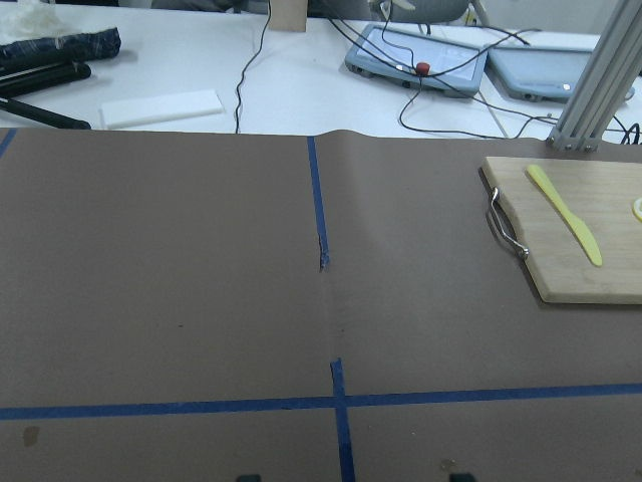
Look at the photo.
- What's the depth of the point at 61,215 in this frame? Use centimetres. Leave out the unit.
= 52.4
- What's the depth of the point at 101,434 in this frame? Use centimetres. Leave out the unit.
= 36.6
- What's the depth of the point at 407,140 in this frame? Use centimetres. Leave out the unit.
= 68.5
